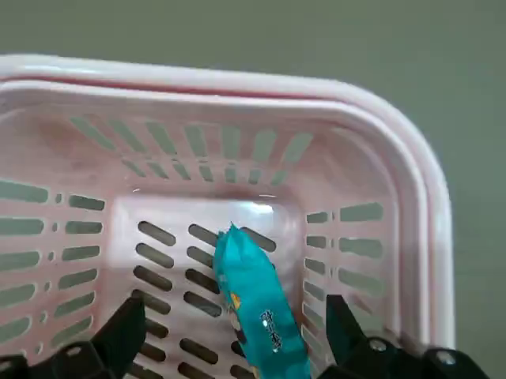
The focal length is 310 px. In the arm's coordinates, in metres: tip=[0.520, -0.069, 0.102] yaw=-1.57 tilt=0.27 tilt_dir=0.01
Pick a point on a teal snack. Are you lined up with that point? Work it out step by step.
Teal snack: pixel (257, 308)
Spot straight below the gripper: (241, 283)
Error right in the image ~ 0.011 m
Error up in the image ~ -0.016 m
Image right, in the arm's axes = (cos(yaw), sin(yaw)) = (cos(-1.57), sin(-1.57)) = (0.001, -1.000)
Image up, in the arm's axes = (-sin(yaw), cos(yaw)) = (1.000, 0.001)
Move = error right * image right + error up * image up = 0.011 * (0.001, -1.000) + (-0.016) * (1.000, 0.001) = (-0.016, -0.011) m
Goal = tip + move = (0.520, -0.069) + (-0.016, -0.011) = (0.504, -0.080) m
Distance to move = sqrt((-0.016)**2 + (-0.011)**2) = 0.019 m
Lined up (within 0.02 m)? 0.019 < 0.02, so yes
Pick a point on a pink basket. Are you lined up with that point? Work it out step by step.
Pink basket: pixel (379, 198)
Spot straight below the gripper: (241, 283)
Error right in the image ~ 0.058 m
Error up in the image ~ 0.045 m
Image right, in the arm's axes = (cos(yaw), sin(yaw)) = (cos(-1.57), sin(-1.57)) = (0.001, -1.000)
Image up, in the arm's axes = (-sin(yaw), cos(yaw)) = (1.000, 0.001)
Move = error right * image right + error up * image up = 0.058 * (0.001, -1.000) + 0.045 * (1.000, 0.001) = (0.045, -0.058) m
Goal = tip + move = (0.520, -0.069) + (0.045, -0.058) = (0.565, -0.127) m
Distance to move = sqrt(0.045**2 + (-0.058)**2) = 0.073 m
Lined up (within 0.02 m)? 0.073 >= 0.02, so no
